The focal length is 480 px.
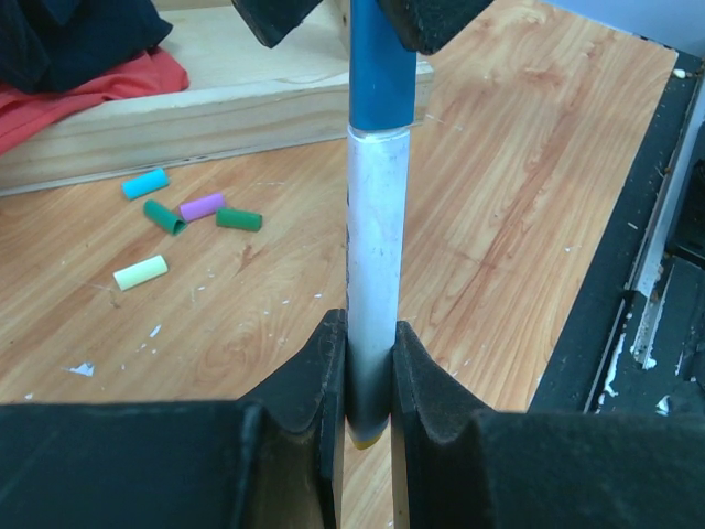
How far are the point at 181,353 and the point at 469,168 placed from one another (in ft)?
0.858

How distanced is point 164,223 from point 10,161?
0.348 ft

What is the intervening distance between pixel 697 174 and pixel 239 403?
46.8cm

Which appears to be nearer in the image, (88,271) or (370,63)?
(370,63)

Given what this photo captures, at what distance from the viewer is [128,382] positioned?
27.0 centimetres

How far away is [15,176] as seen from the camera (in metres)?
0.331

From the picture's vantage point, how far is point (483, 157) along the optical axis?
40.0 cm

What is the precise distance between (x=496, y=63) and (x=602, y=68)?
120 mm

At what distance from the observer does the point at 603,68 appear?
49.8 centimetres

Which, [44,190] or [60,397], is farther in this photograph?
[44,190]

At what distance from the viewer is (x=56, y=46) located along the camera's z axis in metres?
0.303

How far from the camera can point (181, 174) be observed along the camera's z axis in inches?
14.34

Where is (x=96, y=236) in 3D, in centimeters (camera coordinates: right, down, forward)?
(-17.2, -1.9, 32.6)

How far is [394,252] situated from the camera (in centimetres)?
10.1

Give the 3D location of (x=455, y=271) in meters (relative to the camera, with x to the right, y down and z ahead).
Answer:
(0.072, 0.005, 0.328)

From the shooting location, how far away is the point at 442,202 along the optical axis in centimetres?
36.6

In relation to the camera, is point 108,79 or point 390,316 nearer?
point 390,316
